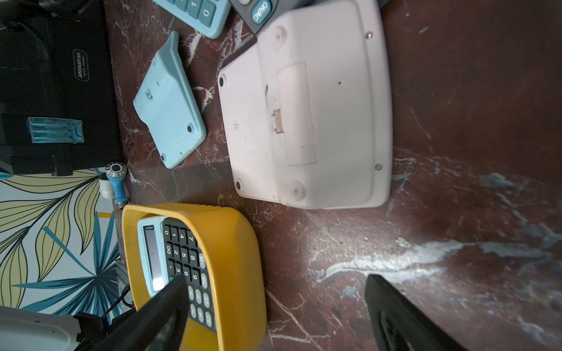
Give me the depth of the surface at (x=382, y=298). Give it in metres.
0.08 metres
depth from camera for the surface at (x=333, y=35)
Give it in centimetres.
11 centimetres
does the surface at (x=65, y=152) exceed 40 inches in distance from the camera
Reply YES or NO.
NO
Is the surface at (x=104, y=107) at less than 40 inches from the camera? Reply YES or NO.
YES
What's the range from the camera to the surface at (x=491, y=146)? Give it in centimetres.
10 centimetres
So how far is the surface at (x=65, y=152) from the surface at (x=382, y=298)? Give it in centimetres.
57 centimetres
